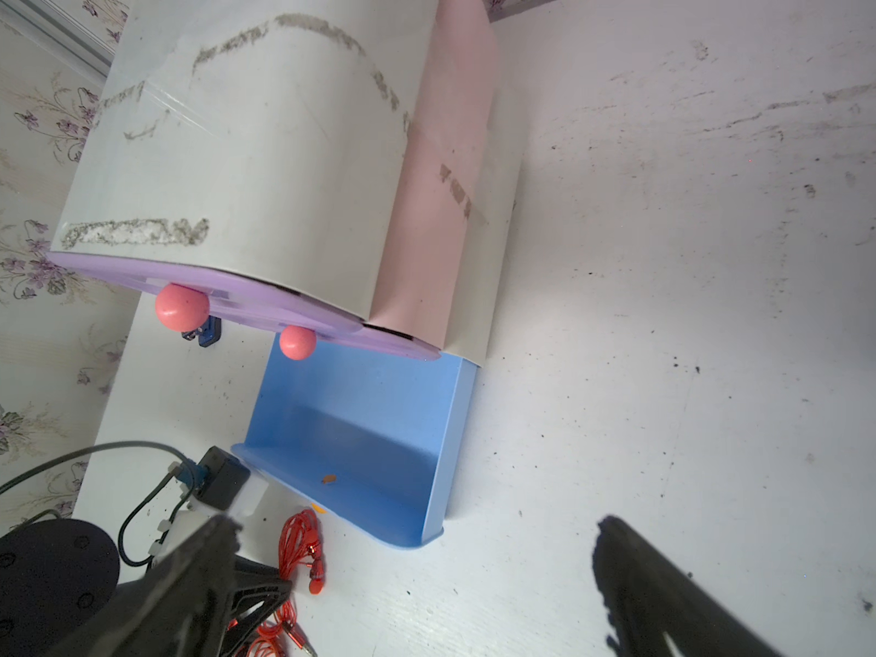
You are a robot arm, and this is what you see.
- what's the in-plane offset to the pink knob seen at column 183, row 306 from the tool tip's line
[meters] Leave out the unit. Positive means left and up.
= (0.108, 0.017)
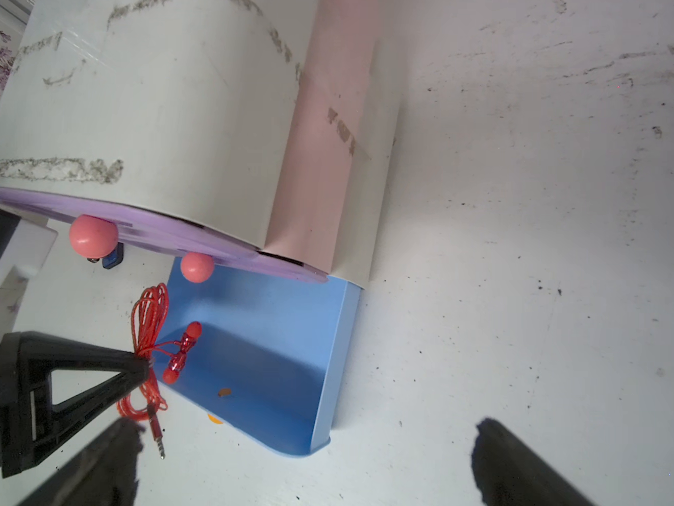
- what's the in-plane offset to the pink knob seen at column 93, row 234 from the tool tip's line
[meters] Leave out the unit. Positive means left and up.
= (0.109, 0.011)
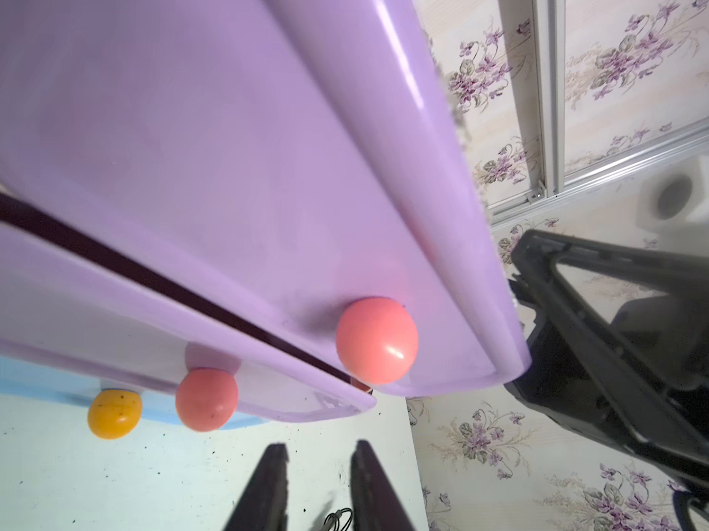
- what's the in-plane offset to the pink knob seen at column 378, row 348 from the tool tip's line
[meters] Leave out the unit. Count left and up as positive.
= (-0.015, 0.036)
